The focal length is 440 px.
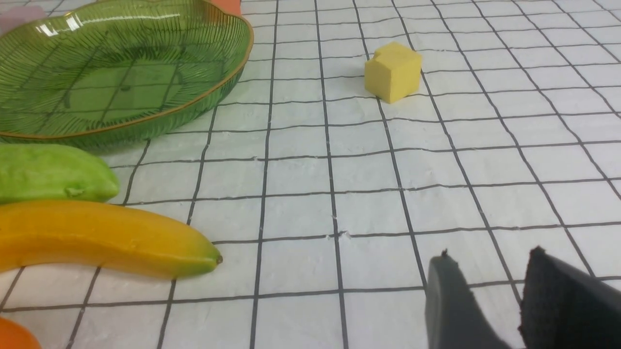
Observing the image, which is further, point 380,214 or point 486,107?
point 486,107

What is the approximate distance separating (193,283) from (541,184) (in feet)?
0.778

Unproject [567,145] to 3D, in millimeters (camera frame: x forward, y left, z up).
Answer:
(330, -184, 28)

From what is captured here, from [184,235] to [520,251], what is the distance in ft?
0.651

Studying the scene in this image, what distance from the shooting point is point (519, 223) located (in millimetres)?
279

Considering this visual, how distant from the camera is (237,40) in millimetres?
448

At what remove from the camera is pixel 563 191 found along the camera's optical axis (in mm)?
297

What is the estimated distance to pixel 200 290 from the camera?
0.258 meters

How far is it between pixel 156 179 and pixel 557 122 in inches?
12.36

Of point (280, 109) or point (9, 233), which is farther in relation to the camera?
point (280, 109)

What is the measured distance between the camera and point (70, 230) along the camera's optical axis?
25.3cm

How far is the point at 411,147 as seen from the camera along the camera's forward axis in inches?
13.36

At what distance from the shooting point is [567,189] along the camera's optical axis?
297mm

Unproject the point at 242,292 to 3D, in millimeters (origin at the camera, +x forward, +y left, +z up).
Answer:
(256, 45, -64)

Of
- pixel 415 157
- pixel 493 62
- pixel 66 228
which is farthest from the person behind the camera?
pixel 493 62

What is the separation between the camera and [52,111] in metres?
0.409

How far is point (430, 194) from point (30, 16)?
18.36 inches

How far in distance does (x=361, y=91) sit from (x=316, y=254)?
0.187 metres

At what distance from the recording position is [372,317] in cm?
23.9

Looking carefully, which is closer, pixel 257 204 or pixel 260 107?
pixel 257 204

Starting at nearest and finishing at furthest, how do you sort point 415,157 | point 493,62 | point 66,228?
point 66,228, point 415,157, point 493,62

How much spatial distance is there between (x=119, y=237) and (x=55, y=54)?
315mm

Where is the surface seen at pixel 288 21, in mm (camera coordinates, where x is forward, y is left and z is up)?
(518, 37, 189)
